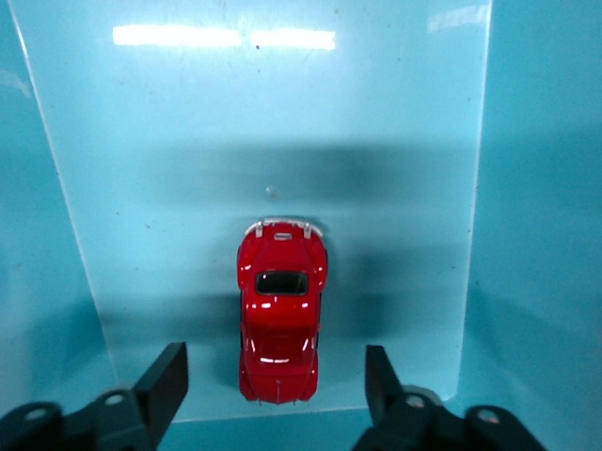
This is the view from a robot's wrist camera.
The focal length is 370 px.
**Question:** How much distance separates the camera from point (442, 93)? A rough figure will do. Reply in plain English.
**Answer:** 18 centimeters, roughly.

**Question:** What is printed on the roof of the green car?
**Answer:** The car is red, not green.

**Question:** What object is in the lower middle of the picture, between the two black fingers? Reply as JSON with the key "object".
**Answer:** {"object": "toy car"}

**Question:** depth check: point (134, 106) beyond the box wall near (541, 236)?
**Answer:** yes

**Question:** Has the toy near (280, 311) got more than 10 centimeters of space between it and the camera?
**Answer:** yes

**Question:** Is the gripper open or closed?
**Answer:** It's open.

